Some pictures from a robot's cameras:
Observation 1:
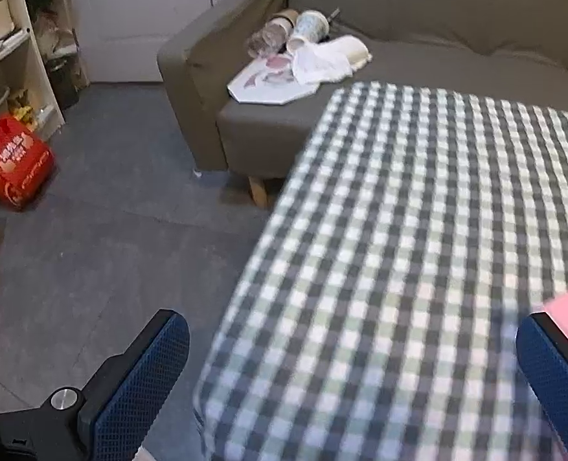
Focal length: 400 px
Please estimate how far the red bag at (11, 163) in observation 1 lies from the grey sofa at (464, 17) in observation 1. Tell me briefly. Best guess: 1466mm.
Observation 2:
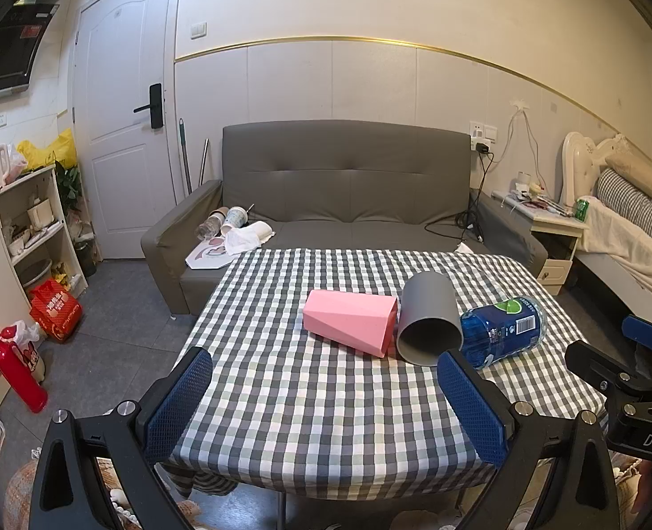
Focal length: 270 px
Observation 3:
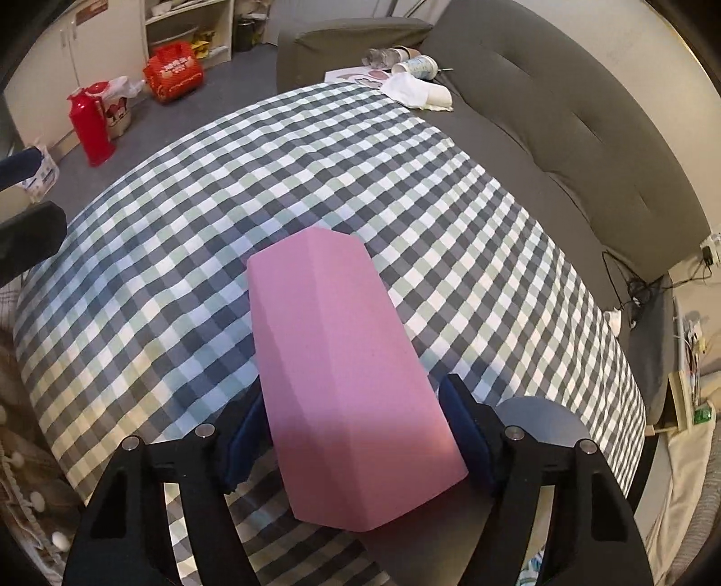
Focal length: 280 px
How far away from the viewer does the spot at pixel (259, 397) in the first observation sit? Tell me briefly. Maybe 205mm.
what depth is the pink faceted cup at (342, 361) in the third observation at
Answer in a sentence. Its depth is about 75mm.
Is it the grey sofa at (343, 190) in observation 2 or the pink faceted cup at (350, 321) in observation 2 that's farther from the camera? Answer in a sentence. The grey sofa is the more distant one.
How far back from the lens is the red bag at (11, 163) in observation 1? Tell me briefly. Close to 1090mm.
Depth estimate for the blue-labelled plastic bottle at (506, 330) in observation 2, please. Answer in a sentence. Its depth is about 237mm.
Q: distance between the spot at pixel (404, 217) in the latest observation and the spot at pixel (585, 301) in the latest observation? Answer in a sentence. I'd say 194mm.
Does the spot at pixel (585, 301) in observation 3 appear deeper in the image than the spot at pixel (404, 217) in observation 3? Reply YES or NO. YES
